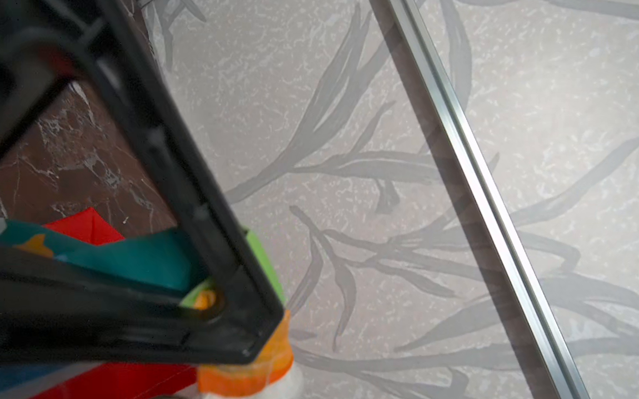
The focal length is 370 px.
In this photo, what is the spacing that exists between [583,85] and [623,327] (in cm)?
28.6

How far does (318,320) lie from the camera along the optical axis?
549mm

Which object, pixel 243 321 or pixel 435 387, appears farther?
pixel 435 387

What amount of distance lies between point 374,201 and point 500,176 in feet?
0.565

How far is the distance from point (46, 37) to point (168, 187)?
2.5 centimetres

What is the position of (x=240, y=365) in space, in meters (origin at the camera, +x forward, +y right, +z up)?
(0.082, -0.018, -0.035)

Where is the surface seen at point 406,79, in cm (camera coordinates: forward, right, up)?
(55.5, 12.6, 16.1)

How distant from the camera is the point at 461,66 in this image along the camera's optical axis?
53.4 cm

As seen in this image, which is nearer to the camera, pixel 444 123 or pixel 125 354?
pixel 125 354

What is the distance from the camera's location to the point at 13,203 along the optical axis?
0.321 meters

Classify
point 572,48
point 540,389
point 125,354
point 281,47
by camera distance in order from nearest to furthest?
1. point 125,354
2. point 540,389
3. point 572,48
4. point 281,47

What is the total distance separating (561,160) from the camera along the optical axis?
48.1cm

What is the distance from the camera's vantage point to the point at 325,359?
0.539m

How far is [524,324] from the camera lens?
467mm

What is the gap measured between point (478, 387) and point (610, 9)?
48.4cm

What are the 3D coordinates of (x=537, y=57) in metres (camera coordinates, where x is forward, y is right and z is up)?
(0.506, 0.290, 0.175)

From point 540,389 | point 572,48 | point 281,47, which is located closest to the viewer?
point 540,389

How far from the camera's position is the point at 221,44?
2.166 ft

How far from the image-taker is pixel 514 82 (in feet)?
1.674

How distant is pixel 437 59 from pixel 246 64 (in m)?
0.310

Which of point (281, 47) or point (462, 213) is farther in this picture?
point (281, 47)

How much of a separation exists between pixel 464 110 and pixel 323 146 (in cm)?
20.8

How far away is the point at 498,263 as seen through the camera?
1.592ft
